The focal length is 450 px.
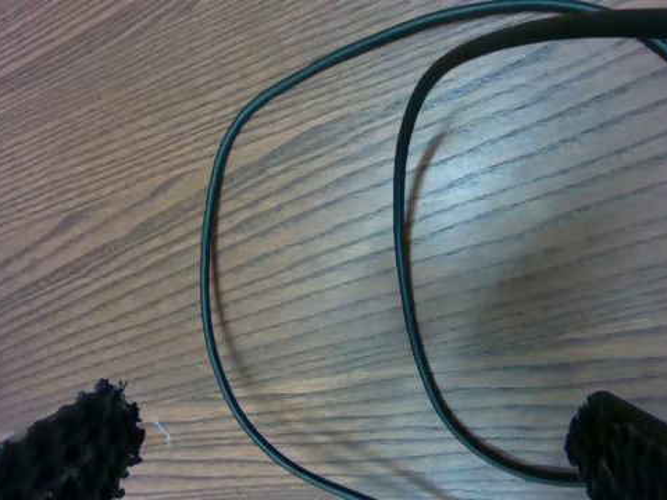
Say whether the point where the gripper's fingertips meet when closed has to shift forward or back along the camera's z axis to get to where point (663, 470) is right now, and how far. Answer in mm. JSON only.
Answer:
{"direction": "back", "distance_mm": 27}

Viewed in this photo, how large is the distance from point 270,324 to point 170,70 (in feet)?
0.47

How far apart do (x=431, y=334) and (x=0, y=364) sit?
0.28 metres

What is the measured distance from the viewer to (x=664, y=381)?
171 mm

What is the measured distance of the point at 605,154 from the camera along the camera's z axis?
0.17 meters

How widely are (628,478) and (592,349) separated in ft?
0.38

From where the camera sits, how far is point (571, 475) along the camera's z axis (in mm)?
187

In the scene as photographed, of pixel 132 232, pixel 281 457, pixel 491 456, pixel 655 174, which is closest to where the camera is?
pixel 655 174

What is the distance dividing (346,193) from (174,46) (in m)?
0.12

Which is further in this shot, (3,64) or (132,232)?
(3,64)

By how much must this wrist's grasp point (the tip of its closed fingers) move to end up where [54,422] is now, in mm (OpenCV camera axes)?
(-52, -6, -18)

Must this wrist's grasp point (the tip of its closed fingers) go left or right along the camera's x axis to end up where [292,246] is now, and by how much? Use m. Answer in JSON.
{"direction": "left", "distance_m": 0.026}

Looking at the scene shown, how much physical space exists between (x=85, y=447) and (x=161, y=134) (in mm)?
200

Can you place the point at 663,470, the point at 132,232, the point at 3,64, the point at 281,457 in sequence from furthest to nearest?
the point at 3,64 > the point at 132,232 > the point at 281,457 > the point at 663,470

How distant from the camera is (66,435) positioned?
75 millimetres

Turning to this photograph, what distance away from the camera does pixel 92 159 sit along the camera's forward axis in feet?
0.88

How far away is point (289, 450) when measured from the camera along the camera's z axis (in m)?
0.24

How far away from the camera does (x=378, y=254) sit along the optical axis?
0.690 ft

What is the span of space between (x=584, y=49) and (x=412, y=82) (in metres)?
0.07

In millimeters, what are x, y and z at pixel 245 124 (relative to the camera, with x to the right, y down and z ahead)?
(-44, -63, 230)

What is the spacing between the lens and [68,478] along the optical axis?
76mm

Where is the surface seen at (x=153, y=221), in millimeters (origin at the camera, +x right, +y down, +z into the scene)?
(-98, -16, 255)

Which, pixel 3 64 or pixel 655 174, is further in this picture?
pixel 3 64

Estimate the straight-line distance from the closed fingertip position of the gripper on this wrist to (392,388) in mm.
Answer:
125

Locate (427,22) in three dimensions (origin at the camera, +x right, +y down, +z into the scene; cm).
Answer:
(4.1, -9.9, 19.2)

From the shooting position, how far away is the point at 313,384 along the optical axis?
8.98 inches

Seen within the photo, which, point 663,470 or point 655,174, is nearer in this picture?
point 663,470
